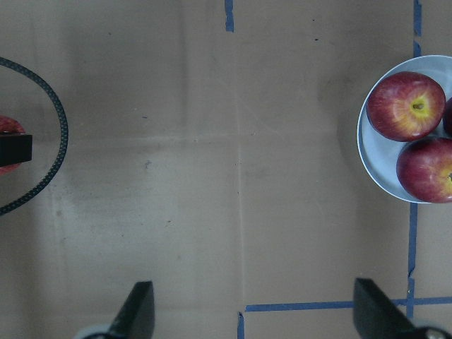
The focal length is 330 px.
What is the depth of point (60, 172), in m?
0.435
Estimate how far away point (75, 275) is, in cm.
45.2
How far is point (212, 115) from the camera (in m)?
0.424
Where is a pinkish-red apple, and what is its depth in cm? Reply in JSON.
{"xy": [407, 102], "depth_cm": 35.1}
